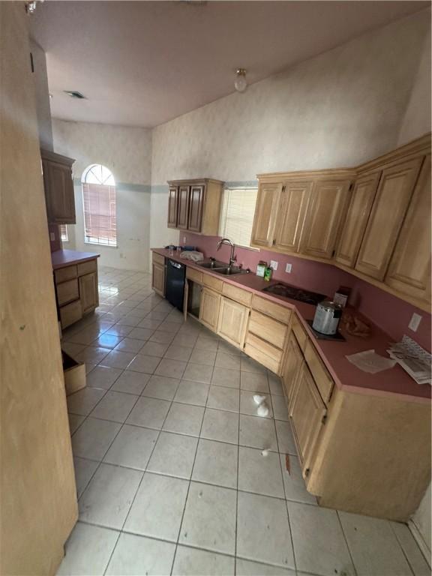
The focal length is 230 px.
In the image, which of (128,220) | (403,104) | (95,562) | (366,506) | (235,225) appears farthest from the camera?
(128,220)

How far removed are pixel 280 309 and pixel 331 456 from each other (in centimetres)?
126

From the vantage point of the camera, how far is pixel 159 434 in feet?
5.92

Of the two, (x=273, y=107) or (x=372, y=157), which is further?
(x=273, y=107)

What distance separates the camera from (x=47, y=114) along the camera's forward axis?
3.11m

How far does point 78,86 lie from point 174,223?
8.14 ft

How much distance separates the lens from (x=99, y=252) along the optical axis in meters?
6.23

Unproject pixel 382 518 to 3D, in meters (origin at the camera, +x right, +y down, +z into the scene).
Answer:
(1.04, 1.44, 1.42)

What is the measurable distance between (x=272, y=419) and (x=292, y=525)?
734 mm

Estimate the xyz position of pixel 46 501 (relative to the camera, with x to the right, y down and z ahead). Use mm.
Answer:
(-724, 913, 978)

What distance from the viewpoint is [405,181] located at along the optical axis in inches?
54.4

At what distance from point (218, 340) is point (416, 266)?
8.01ft

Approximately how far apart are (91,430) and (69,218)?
289 cm

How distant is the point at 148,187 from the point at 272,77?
12.0ft

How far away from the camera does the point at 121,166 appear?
5.55 m

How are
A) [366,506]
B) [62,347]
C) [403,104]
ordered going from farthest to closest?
[62,347] → [403,104] → [366,506]

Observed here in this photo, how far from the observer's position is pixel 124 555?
1.17 meters

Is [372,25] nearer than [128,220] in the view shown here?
Yes

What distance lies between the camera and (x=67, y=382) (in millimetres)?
2041

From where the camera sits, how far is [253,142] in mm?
3113

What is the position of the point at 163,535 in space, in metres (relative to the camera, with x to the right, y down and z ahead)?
(-0.29, 1.36, 1.26)

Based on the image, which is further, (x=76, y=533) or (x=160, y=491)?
(x=160, y=491)

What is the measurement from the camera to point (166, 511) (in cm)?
136
